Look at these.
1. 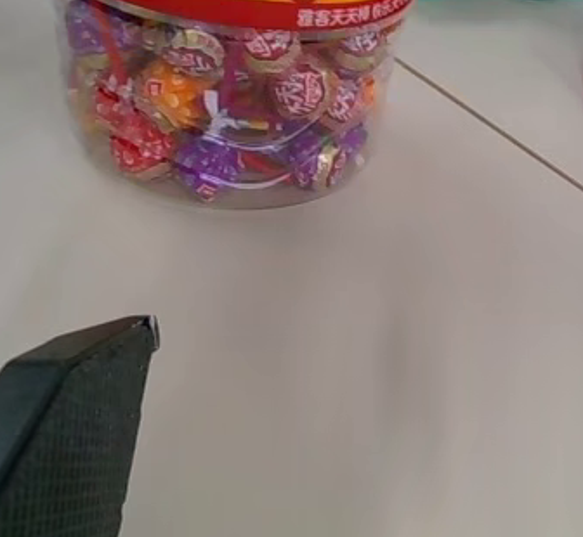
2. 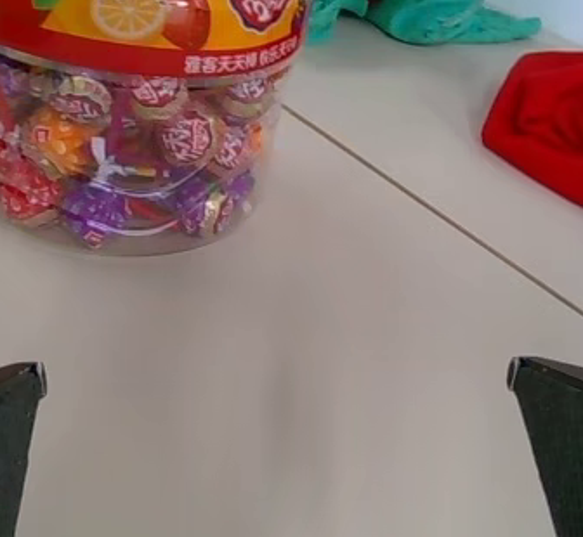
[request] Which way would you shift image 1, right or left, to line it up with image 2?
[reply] left
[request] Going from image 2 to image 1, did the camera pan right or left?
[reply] left
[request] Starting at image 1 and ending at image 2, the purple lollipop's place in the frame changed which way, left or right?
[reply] left
